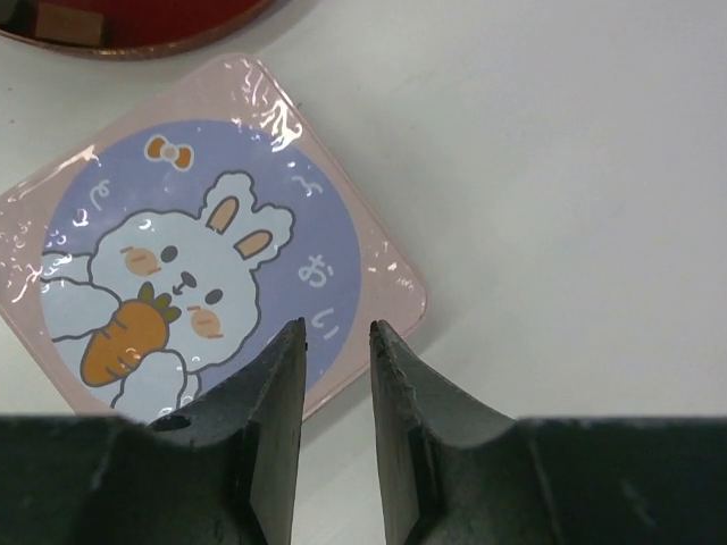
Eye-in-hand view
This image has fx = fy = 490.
Depth of pixel (473, 111) from the viewer? (Unit: cm) Answer: ~34.3 cm
Determine whether pixel (149, 279) is located at a distance greater than 10 cm from the camera. Answer: yes
Hey, which is nearer the camera, pixel (464, 50) or pixel (52, 25)? Answer: pixel (52, 25)
Of pixel (638, 133) and pixel (319, 422), which one is farther from the camera? Answer: pixel (638, 133)
Could you tell me how far apart pixel (575, 276) and pixel (52, 25) really are? (Unit: cm) Answer: ~36.8 cm
